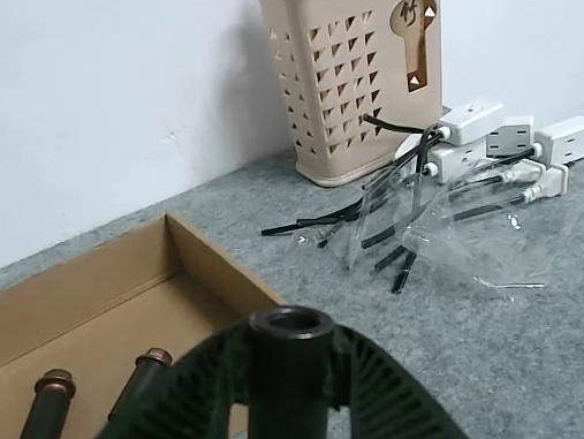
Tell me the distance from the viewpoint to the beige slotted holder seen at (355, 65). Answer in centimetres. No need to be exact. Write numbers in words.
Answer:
forty-two centimetres
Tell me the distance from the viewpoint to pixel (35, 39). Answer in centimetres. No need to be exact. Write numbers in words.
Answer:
forty-one centimetres
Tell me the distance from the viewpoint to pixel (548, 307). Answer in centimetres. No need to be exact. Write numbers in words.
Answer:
twenty-eight centimetres
